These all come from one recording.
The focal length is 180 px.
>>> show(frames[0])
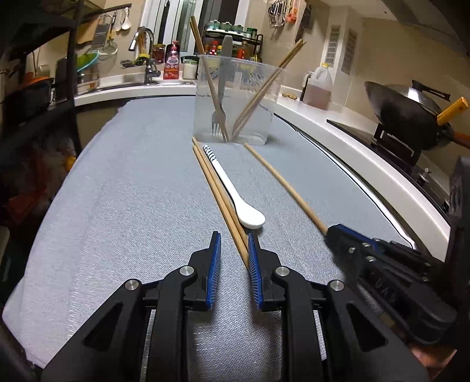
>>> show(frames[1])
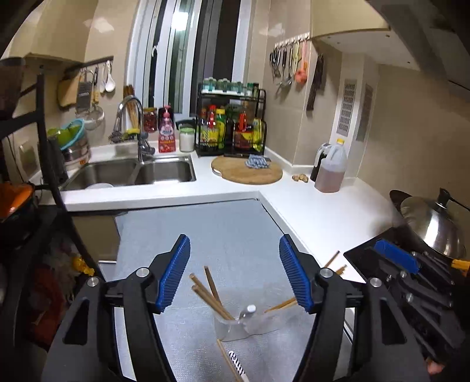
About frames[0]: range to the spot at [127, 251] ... 12cm
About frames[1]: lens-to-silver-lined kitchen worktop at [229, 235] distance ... 54cm
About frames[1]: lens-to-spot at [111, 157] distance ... 92cm
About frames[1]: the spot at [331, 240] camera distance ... 47cm
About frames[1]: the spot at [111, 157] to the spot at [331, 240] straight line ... 120cm
